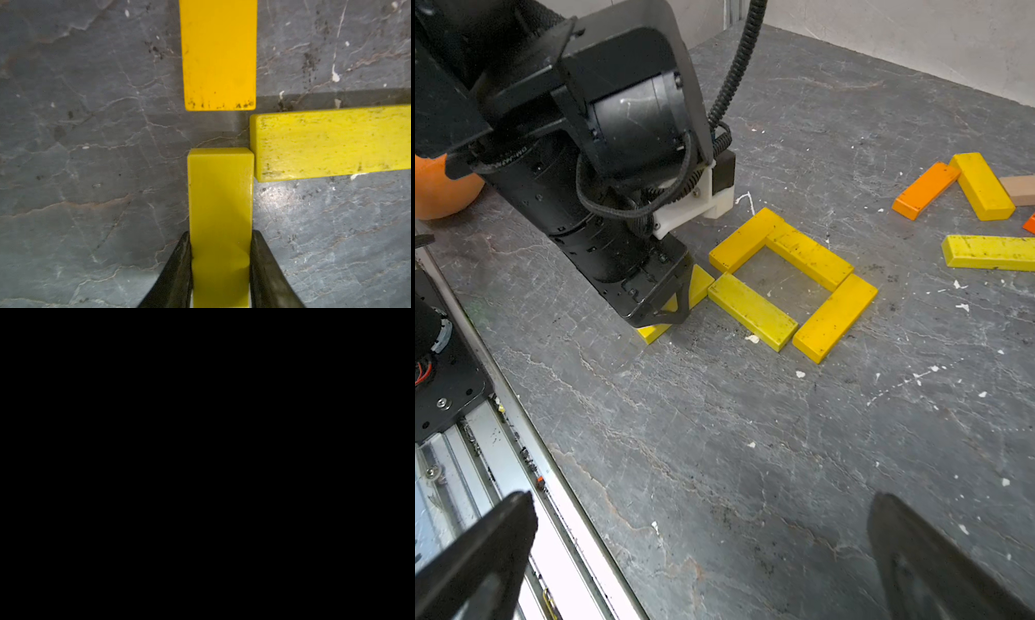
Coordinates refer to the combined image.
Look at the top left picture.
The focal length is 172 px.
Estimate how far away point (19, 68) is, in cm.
7.6
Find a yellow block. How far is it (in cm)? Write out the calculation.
Position in the image: (220, 192)
Edges: (189, 228), (251, 228)
Size in the image = 251 - 189 = 62 px
True size: about 2.8 cm
Distance from the camera = focal length * true size / size in the image = 172 * 2.8 / 62 = 7.8 cm
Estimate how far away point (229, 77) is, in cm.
6.8
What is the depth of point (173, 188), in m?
0.091
